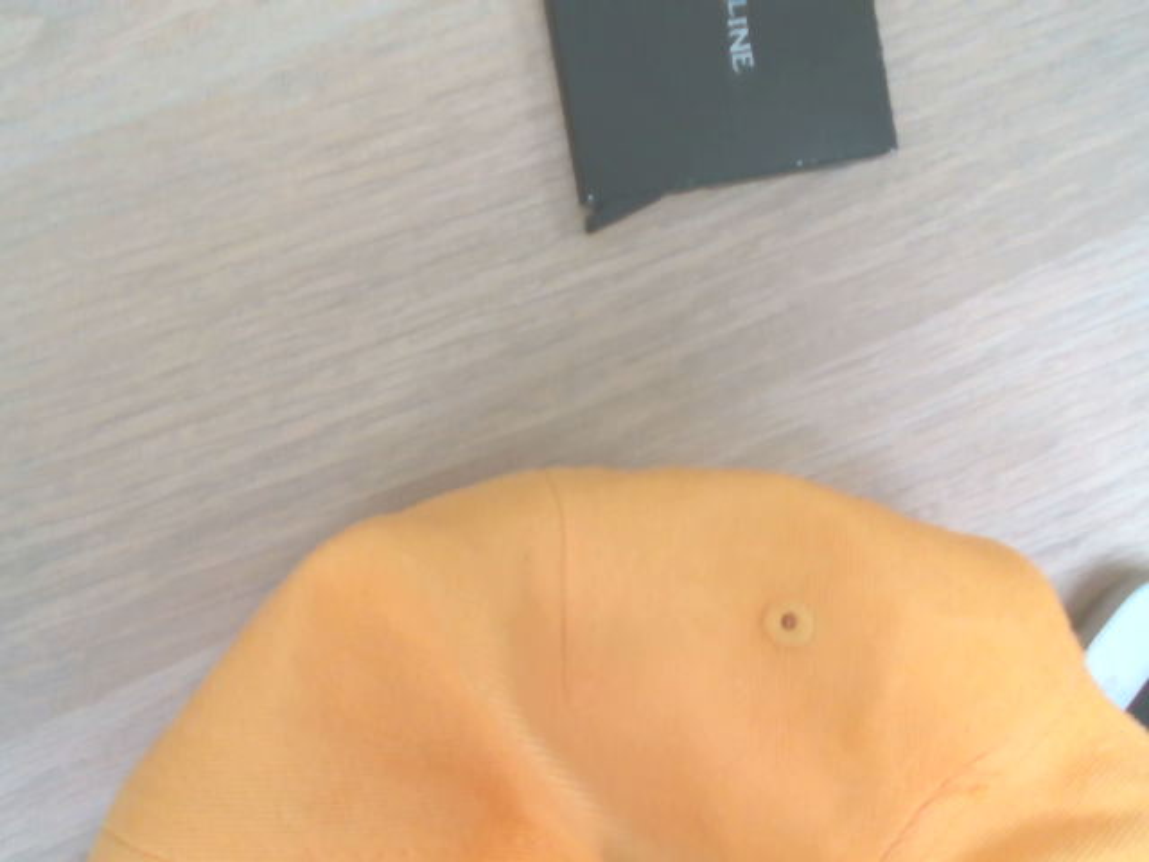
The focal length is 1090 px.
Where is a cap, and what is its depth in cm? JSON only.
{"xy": [571, 665], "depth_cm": 16.8}
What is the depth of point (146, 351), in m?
0.216
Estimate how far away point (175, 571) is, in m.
0.217
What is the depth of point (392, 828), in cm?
16.0
